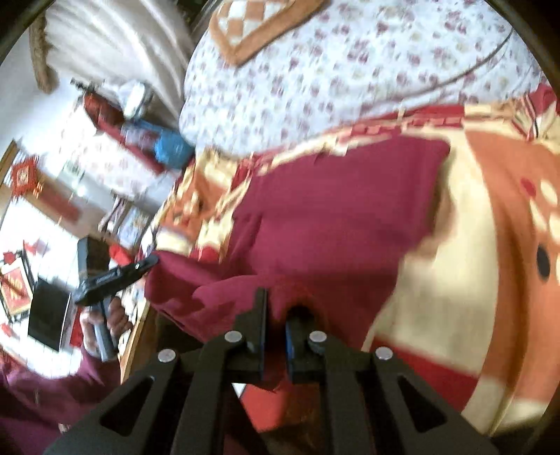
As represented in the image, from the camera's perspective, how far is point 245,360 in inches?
2.93

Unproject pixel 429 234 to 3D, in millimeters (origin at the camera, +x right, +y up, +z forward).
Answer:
(169, 5, 183)

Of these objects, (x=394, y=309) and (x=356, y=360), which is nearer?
(x=356, y=360)

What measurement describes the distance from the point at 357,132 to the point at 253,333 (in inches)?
18.00

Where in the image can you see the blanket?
[455, 280]

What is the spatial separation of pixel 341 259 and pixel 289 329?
0.499ft

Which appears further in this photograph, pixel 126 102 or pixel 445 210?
pixel 126 102

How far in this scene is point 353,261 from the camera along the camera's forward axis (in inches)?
8.49

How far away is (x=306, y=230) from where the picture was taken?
288 millimetres

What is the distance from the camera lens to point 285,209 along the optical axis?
0.354m

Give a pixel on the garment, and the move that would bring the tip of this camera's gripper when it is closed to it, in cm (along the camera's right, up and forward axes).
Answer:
(333, 210), offset (8.0, 7.3, 14.0)

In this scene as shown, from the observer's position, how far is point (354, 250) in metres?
0.221

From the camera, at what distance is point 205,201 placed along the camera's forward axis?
72.3 cm

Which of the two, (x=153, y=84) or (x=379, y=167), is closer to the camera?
(x=379, y=167)

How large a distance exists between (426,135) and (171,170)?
142.1cm

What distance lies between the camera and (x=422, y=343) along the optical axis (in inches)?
5.52

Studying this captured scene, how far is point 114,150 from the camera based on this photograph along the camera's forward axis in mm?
1257

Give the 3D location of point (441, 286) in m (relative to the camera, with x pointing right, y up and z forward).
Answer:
(0.160, -0.045, 0.151)

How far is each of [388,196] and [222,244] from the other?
0.376 m
